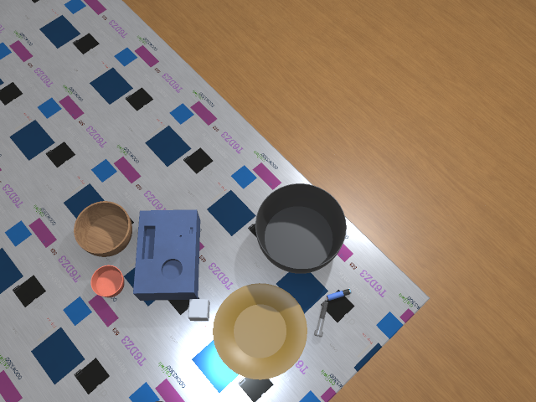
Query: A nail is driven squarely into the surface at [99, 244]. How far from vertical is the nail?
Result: About 0°
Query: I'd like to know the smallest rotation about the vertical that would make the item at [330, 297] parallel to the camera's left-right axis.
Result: About 17°
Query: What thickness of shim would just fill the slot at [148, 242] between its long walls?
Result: About 0.020 m
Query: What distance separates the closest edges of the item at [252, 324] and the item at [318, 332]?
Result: About 0.013 m
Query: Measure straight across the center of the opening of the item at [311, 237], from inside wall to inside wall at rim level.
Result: About 0.160 m
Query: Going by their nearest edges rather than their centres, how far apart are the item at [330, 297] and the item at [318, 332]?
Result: About 0.005 m
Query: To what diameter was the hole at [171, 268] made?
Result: About 0.037 m
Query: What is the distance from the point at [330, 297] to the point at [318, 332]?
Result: About 0.068 m
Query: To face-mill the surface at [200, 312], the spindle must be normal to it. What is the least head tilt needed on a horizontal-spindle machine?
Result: About 89°
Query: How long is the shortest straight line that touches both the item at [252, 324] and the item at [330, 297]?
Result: About 0.052 m
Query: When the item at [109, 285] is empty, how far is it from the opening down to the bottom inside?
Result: About 0.021 m
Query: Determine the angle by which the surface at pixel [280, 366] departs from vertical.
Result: About 78°
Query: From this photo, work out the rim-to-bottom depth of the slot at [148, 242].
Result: About 0.019 m
